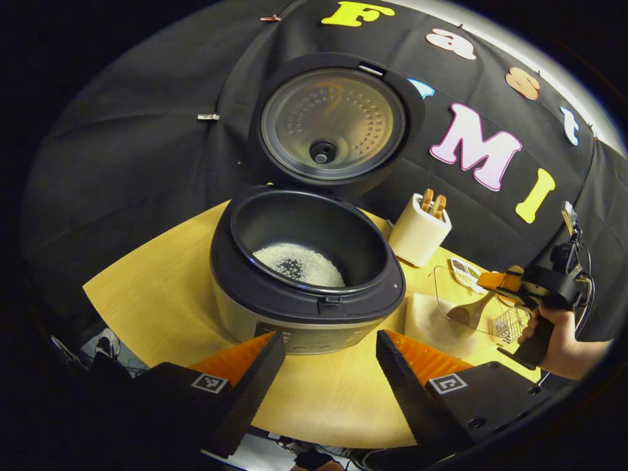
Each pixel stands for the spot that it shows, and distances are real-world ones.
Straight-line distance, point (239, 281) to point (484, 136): 36.8 inches.
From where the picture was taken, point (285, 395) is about 7.3 inches away.
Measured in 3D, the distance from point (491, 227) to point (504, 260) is 9.7 inches.
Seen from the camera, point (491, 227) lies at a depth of 26.6 inches.
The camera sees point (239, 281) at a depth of 6.5 inches.
